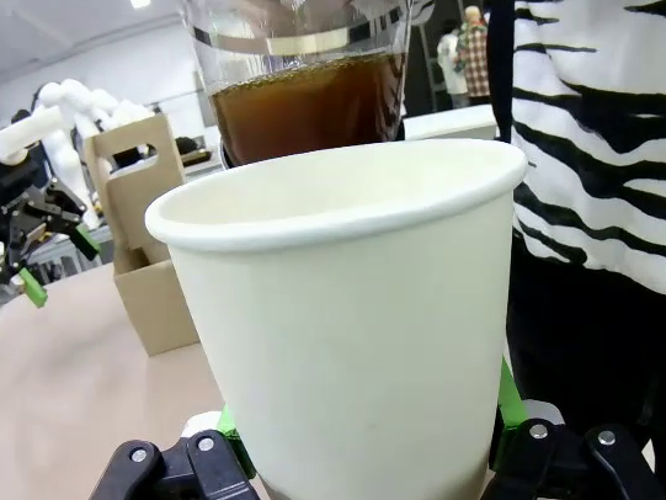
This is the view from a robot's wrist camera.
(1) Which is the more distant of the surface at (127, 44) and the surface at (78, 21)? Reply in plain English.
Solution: When the surface at (127, 44) and the surface at (78, 21) are compared by camera distance, the farther is the surface at (127, 44).
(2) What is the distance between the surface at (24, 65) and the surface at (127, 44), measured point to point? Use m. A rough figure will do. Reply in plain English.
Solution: Measured in 3D, the distance from the surface at (24, 65) to the surface at (127, 44) is 1.5 metres.
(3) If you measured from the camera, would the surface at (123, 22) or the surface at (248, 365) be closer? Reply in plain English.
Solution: The surface at (123, 22) and the surface at (248, 365) differ in depth, and the closer of them is the surface at (248, 365).
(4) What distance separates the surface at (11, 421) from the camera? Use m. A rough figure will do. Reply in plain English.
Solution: Along the camera's viewing axis, the surface at (11, 421) is 0.3 metres out.
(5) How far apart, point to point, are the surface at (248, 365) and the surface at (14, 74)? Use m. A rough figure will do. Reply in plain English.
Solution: Going straight from the surface at (248, 365) to the surface at (14, 74) covers 7.1 metres.
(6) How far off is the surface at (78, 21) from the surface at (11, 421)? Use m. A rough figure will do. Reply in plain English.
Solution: The vector from the surface at (11, 421) to the surface at (78, 21) has a length of 5.1 metres.
